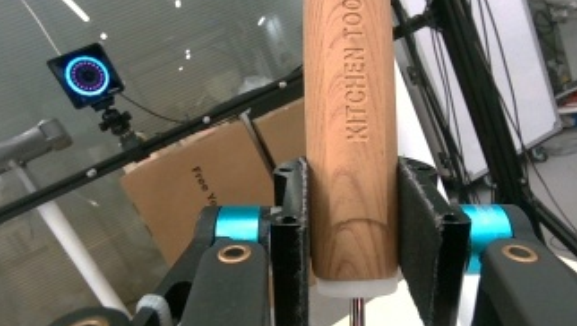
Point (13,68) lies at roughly 2.37 m from the camera.
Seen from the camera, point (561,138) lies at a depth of 2.34 m.
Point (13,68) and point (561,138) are 3.34 m apart.
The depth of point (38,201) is 1.06 m.
